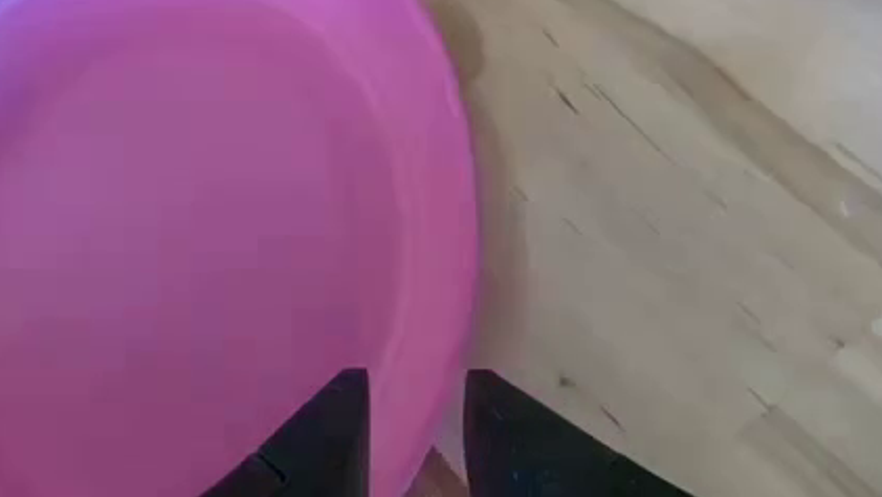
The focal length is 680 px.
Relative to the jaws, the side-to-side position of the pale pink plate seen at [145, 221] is 69 millimetres left.
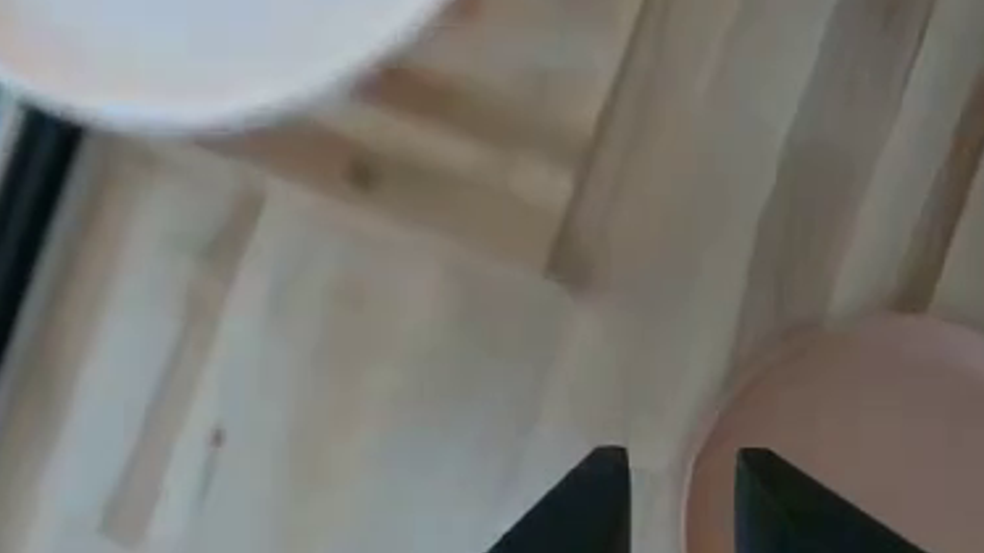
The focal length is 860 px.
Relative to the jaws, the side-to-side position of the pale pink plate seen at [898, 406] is 122 millimetres right.
